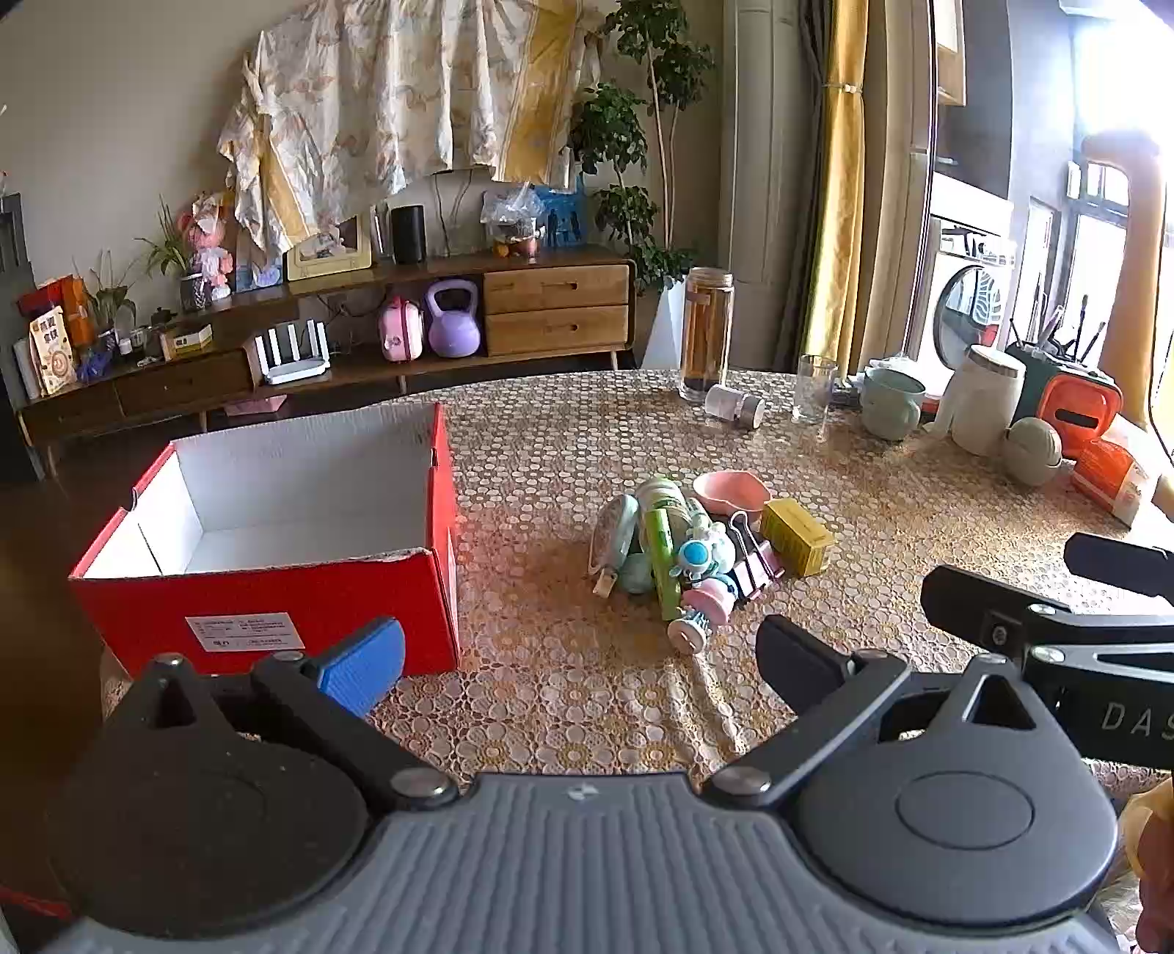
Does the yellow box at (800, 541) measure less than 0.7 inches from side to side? No
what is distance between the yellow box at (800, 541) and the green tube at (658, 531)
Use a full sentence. The distance separating the yellow box at (800, 541) and the green tube at (658, 531) is roughly 5.0 inches.
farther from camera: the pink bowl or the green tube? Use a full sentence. When the pink bowl and the green tube are compared by camera distance, the farther is the pink bowl.
